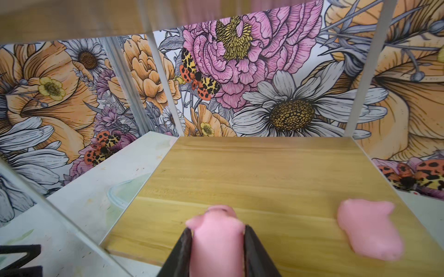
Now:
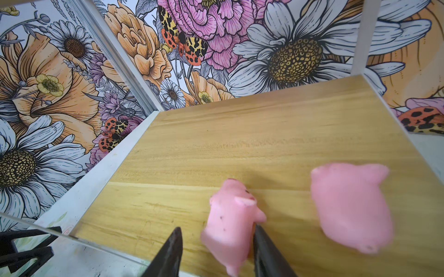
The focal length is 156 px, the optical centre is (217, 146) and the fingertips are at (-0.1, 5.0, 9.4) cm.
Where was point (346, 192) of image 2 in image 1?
[371, 219]
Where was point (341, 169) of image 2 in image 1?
[364, 203]
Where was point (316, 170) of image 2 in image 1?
[347, 202]
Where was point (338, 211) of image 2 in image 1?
[369, 231]
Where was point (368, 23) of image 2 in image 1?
[359, 105]
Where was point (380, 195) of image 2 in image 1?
[391, 222]
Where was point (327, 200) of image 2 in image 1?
[358, 224]
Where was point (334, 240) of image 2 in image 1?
[364, 254]
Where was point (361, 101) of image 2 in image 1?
[352, 157]
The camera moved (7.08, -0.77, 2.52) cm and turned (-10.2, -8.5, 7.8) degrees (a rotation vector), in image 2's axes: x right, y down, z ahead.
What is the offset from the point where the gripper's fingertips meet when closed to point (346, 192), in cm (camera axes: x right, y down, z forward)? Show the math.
Match in image 1: (371, 219)
Lens distortion: small
With the camera's turn undone = (371, 219) rotated by (10.2, 8.5, -7.8) degrees = (421, 172)
Parallax in x = 421 − 346 = 75 px
Pixels from centre = 421 − 217 = 204 px
Depth = (focal length × move right − pixels from centre × move ahead) ÷ parallax = (156 × 7.08 − 204 × 2.52) ÷ 75 = (1104.48 − 514.08) ÷ 75 = 590.4 ÷ 75 = 7.9 cm
Right of the camera = (x − centre x) × depth ÷ focal length = (346 − 217) × 7.9 ÷ 156 = 6.5 cm
Down from the camera = (y − centre y) × depth ÷ focal length = (192 − 146) × 7.9 ÷ 156 = 2.3 cm
Offset = (right, down, depth) − fingertips = (6.5, 2.3, 7.9) − (-0.1, 5.0, 9.4) = (6.6, -2.7, -1.5) cm
Between the fingers? no
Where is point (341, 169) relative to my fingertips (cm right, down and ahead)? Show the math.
Match in image 1: (364, 203)
Lens distortion: small
With the camera's turn undone = (364, 203) rotated by (10.2, 8.5, -7.8) degrees = (413, 156)
Parallax in x = 413 − 341 = 72 px
Pixels from centre = 413 − 217 = 196 px
Depth = (focal length × move right − pixels from centre × move ahead) ÷ parallax = (156 × 7.08 − 196 × 2.52) ÷ 72 = (1104.48 − 493.92) ÷ 72 = 610.56 ÷ 72 = 8.5 cm
Right of the camera = (x − centre x) × depth ÷ focal length = (341 − 217) × 8.5 ÷ 156 = 6.8 cm
Down from the camera = (y − centre y) × depth ÷ focal length = (169 − 146) × 8.5 ÷ 156 = 1.3 cm
Offset = (right, down, depth) − fingertips = (6.8, 1.3, 8.5) − (-0.1, 5.0, 9.4) = (6.9, -3.7, -0.9) cm
Between the fingers? no
